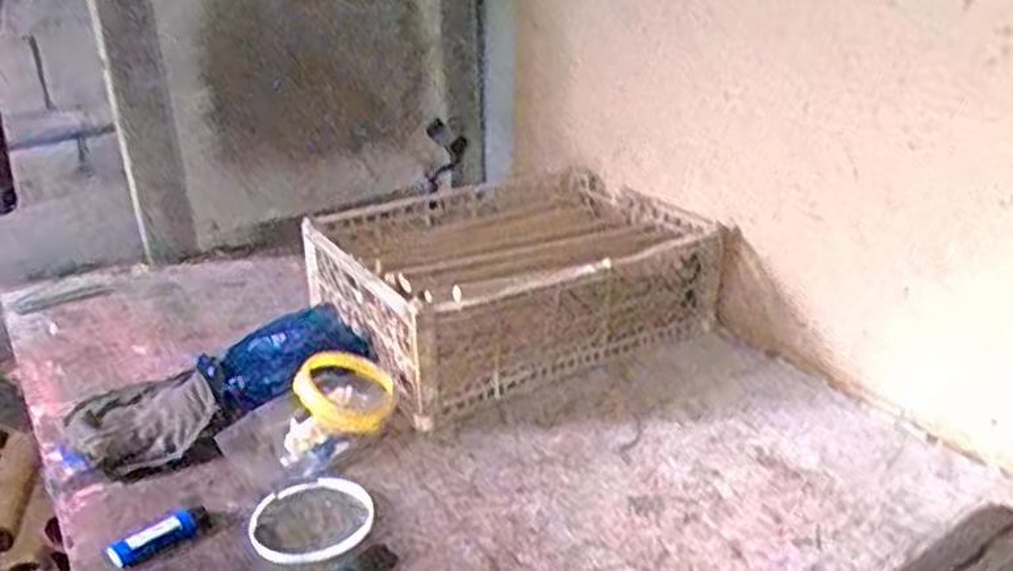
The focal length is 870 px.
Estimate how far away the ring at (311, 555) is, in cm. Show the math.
Edges: (248, 538), (374, 503)
True span ≈ 11.3 cm
Span in the image = √((374 − 248)² + (538 − 503)²) = 131 px
Depth = focal length × true span ÷ span in the image = 870 × 11.3 ÷ 131 = 75.0 cm
